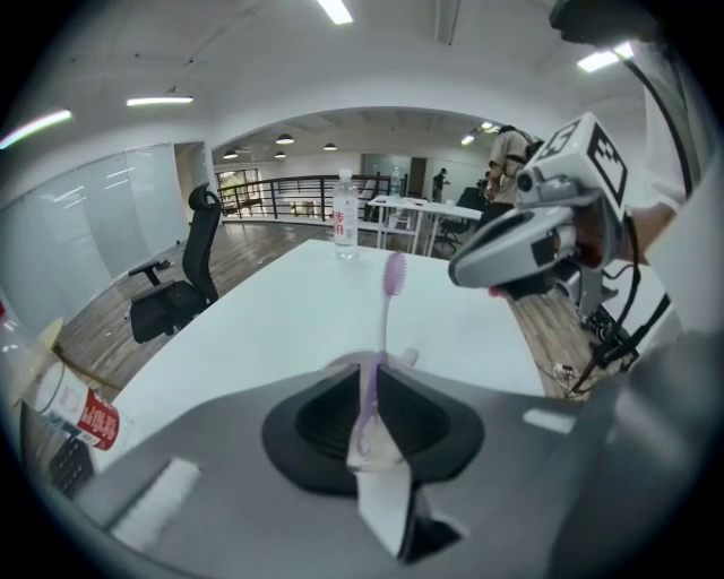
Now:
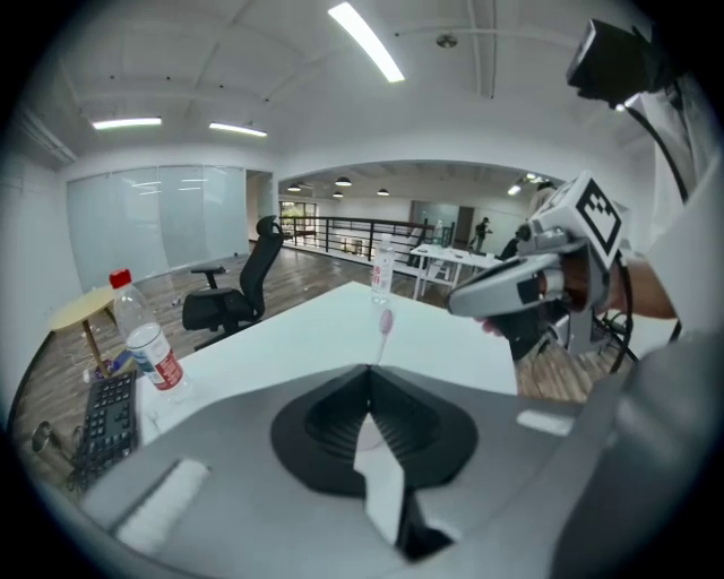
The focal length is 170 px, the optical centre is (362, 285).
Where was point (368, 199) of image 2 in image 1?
[314, 156]
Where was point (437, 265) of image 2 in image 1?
[396, 216]
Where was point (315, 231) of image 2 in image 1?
[260, 198]
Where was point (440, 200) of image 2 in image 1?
[391, 152]
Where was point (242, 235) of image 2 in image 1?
[181, 220]
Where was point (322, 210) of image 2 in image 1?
[265, 174]
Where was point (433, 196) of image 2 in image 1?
[384, 148]
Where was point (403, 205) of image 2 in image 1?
[352, 159]
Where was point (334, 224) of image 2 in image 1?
[280, 187]
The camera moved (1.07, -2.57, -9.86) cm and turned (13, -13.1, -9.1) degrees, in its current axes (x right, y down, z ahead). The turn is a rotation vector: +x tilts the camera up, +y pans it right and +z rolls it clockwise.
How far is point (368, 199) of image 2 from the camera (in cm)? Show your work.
In image 1: (314, 156)
Lens distortion: too large to triangulate
Estimated depth: about 462.7 cm
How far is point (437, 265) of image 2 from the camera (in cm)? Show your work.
In image 1: (396, 216)
Lens distortion: small
With the camera's turn undone = (396, 216) rotated by (-13, 13.1, 9.1) degrees = (444, 263)
Shift in x = 444 - 437 = 7 px, too small to triangulate
Estimated depth: about 202.6 cm
